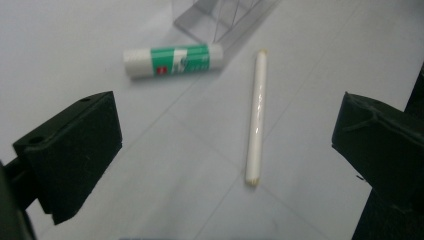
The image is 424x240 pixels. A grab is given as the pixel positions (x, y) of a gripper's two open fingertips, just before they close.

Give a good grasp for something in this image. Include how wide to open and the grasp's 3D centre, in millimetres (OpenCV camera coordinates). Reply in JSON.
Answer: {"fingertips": [[242, 110], [270, 116]], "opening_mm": 30, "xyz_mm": [45, -7, 219]}

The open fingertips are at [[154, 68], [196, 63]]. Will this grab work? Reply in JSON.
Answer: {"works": false, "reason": "too_narrow"}

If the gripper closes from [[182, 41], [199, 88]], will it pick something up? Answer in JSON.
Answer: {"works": true}

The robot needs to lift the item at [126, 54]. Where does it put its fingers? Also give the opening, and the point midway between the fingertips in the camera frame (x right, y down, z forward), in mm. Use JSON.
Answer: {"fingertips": [[173, 44], [182, 88]], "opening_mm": 57, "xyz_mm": [-36, -57, 226]}

